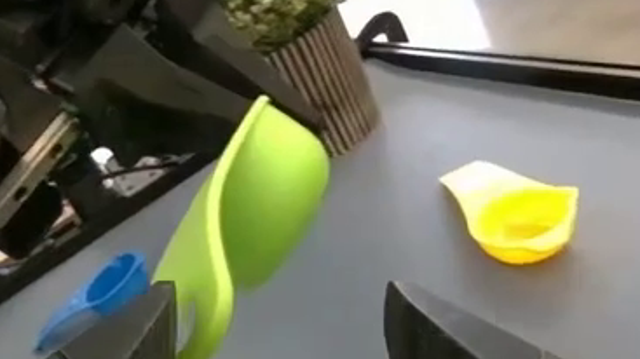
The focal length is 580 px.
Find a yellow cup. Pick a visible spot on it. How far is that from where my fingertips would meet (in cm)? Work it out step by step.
Where the fingertips would meet: pixel (293, 316), depth ≈ 10.9 cm
Yellow cup: pixel (508, 216), depth ≈ 33.3 cm
Ahead = object depth - fingertip depth = 33.3 - 10.9 = 22.4 cm
Right of the fingertips ≈ 14.7 cm
Down from the fingertips ≈ -2.0 cm
Distance = sqrt(ahead^2 + right^2 + down^2) = sqrt(22.4^2 + 14.7^2 + (-2.0)^2) = 26.9 cm
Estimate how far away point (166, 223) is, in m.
0.615
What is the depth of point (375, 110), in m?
0.561
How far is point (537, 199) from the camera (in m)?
0.326
